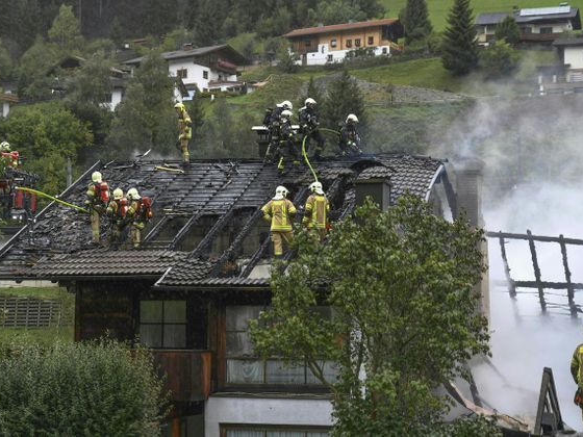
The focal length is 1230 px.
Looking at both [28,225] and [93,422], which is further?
[28,225]

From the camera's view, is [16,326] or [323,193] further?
[16,326]

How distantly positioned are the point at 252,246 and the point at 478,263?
998 cm

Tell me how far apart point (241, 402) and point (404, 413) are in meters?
6.83

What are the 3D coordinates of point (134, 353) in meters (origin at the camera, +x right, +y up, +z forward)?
(-3.23, -2.78, 25.28)

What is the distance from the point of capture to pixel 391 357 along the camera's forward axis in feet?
64.1

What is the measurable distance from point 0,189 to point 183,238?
534 centimetres

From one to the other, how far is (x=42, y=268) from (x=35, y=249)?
3.03 metres

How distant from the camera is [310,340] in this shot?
772 inches

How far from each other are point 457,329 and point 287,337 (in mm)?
2752

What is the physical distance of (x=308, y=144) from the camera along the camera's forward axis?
111 feet

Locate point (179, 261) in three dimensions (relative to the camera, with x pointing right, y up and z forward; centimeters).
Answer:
(-239, -92, 2621)

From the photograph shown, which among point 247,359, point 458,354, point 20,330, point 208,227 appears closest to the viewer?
point 458,354

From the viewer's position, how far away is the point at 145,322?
2688 centimetres

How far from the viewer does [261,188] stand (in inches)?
1238

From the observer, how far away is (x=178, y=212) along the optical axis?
101ft

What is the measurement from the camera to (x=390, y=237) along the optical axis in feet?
65.7

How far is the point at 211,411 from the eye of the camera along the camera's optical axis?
84.3ft

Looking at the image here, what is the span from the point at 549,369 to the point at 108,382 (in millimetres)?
7729

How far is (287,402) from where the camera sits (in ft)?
82.9

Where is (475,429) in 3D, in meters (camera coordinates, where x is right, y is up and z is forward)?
(2.96, -3.39, 19.73)

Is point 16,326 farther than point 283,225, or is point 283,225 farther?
point 16,326

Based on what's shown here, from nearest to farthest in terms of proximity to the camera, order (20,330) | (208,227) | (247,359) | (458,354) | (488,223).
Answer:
(458,354)
(247,359)
(208,227)
(20,330)
(488,223)
